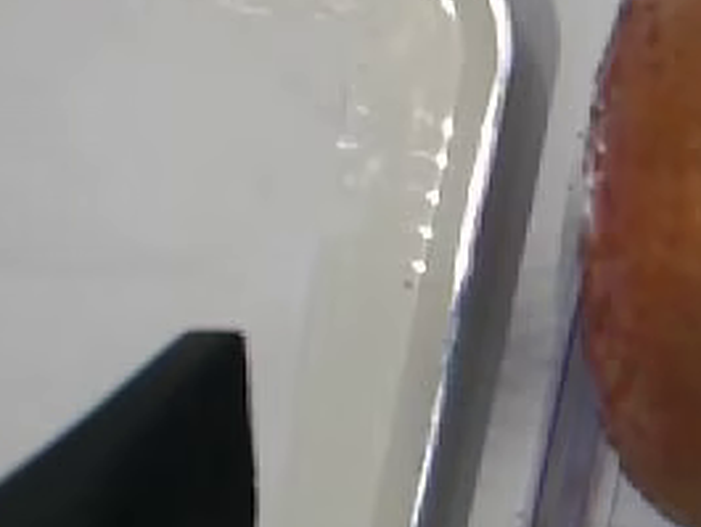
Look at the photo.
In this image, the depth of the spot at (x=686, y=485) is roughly 156 millimeters.
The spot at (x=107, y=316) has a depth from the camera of 255 millimeters.
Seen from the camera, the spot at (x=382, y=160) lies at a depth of 244 millimeters.
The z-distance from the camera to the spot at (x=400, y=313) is 246 millimeters.
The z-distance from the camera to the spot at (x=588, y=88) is 236 millimeters.
